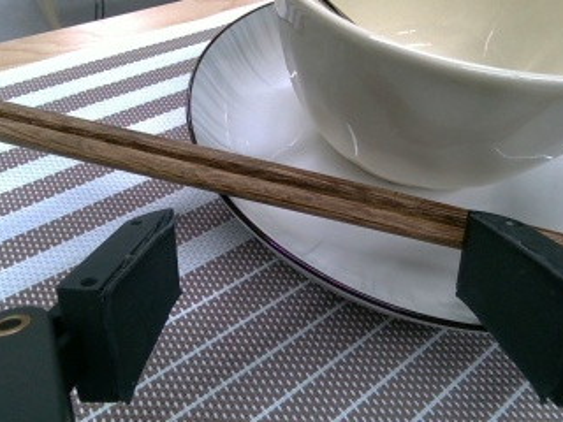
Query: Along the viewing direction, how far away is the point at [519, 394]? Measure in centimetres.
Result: It's 11.3 centimetres away.
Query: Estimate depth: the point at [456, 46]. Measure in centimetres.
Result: About 17.4 centimetres from the camera.
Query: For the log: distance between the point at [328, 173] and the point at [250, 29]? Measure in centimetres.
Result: About 7.8 centimetres apart.
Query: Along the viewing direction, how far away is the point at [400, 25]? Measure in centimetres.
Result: The camera is 17.2 centimetres from the point at [400, 25].
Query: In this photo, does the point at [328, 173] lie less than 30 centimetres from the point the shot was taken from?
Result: Yes.
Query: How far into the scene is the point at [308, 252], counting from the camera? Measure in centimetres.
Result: The point at [308, 252] sits about 12.1 centimetres away.
